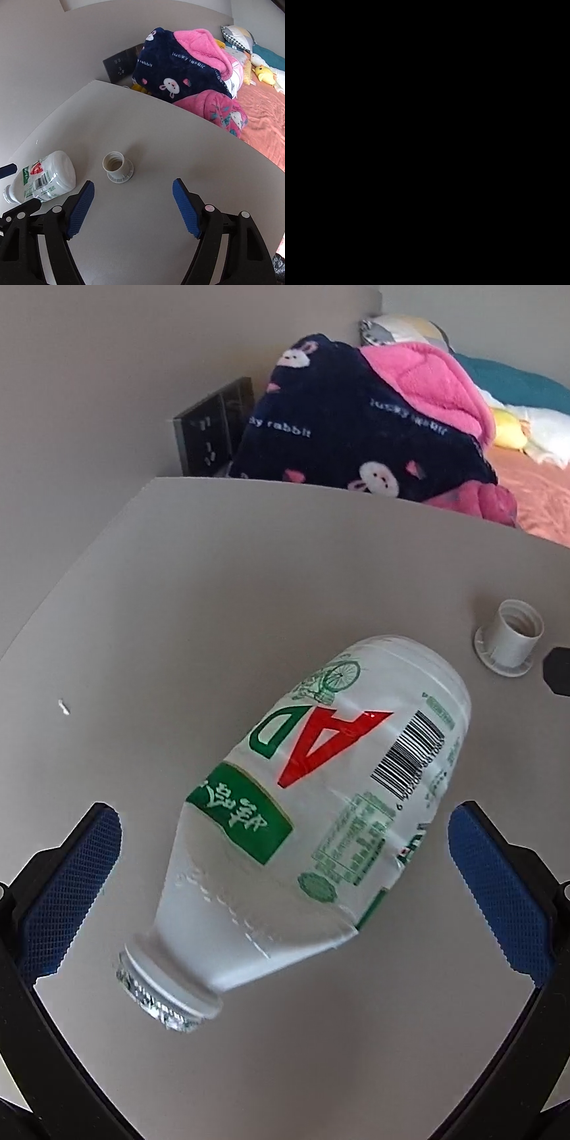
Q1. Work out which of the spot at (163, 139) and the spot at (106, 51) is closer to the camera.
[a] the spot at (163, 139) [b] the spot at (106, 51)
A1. [a]

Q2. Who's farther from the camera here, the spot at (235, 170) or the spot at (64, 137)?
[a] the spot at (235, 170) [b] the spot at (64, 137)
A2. [b]

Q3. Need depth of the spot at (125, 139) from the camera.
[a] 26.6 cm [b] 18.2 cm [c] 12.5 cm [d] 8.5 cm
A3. [b]

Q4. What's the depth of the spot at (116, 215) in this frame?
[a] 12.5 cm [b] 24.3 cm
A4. [a]

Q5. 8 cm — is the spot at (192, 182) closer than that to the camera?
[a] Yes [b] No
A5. [b]

